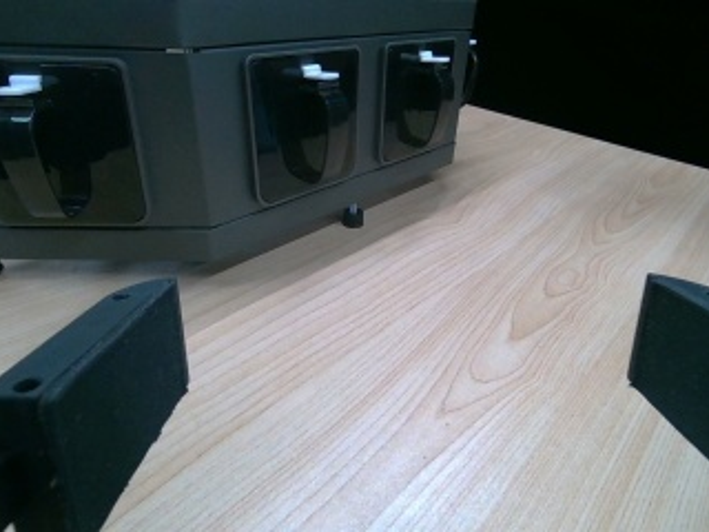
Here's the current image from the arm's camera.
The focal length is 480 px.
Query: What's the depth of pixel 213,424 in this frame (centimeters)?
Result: 18.6 centimeters
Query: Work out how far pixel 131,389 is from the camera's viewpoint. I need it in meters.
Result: 0.076 meters
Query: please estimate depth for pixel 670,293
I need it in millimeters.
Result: 89 millimeters
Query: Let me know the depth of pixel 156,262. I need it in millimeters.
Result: 295 millimeters
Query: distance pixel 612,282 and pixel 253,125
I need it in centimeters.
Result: 24.7 centimeters
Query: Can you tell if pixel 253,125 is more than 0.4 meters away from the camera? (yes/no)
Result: no
